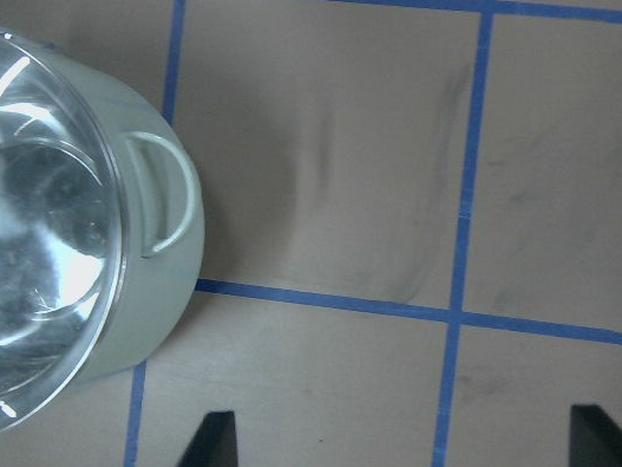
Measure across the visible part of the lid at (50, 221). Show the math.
True size ≈ 18.4 cm
Edges: (50, 70), (50, 399)
Size in pixels = 399 − 70 = 329 px
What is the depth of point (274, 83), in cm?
42.9
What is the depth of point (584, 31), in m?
0.409
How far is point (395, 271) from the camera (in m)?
0.421
